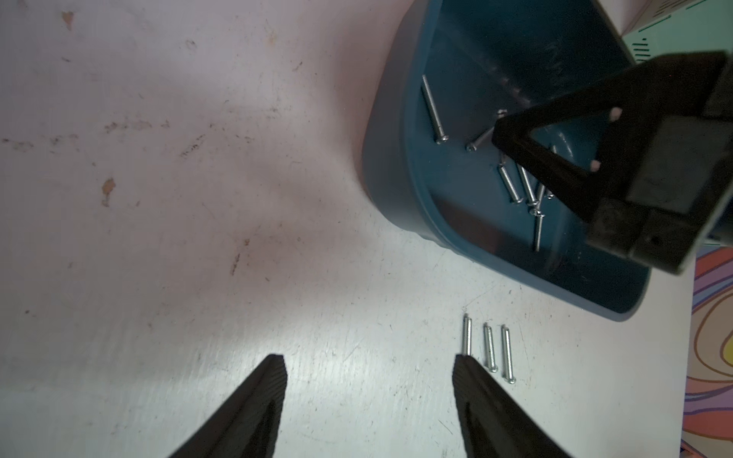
What's the distance between the gripper's fingertips and the screw @ (510, 379)? Use centimeters. Digits only.
=> 18.4
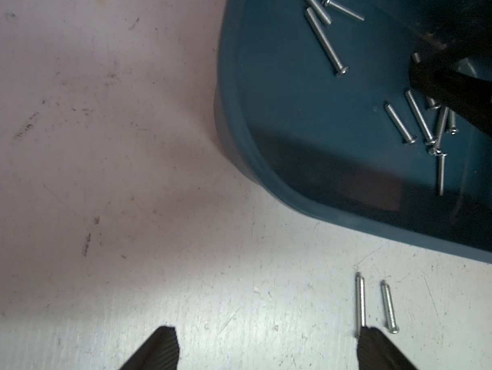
What's the distance between the gripper's fingertips and the screw @ (341, 68)? Use centimeters. Digits only.
=> 15.3
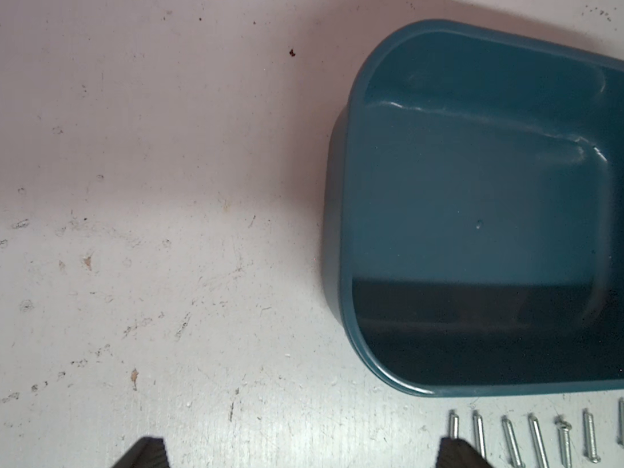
What's the distance between the gripper's fingertips and the teal storage box @ (528, 190)? Use centimeters. Digits only.
=> 24.9
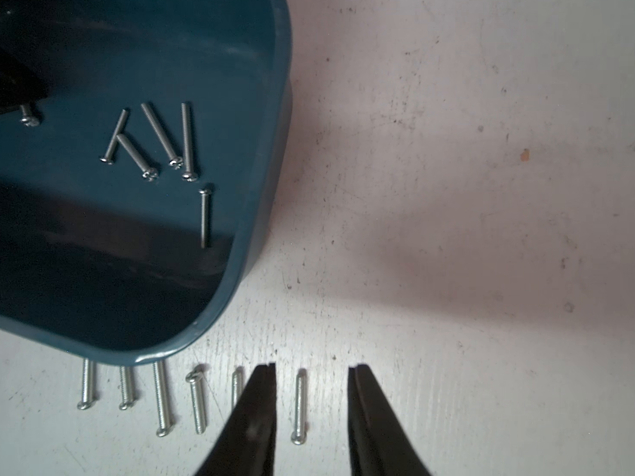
What's the distance between the gripper's fingertips and the short screw @ (195, 378)? Use centimeters. Digits only.
=> 11.3
